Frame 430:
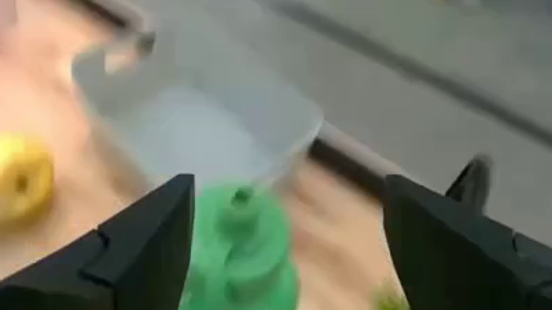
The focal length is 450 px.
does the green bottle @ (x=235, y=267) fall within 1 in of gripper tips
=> no
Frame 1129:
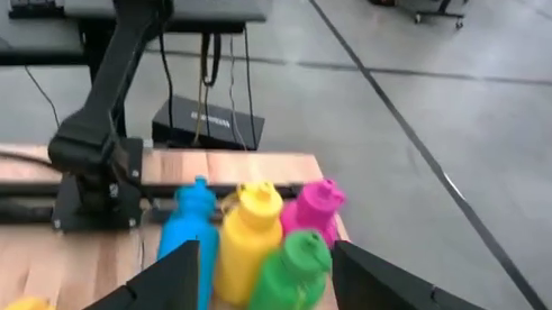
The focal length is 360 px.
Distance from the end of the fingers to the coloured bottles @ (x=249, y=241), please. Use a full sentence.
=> The Euclidean distance from the gripper fingertips to the coloured bottles @ (x=249, y=241) is 12.0 in.
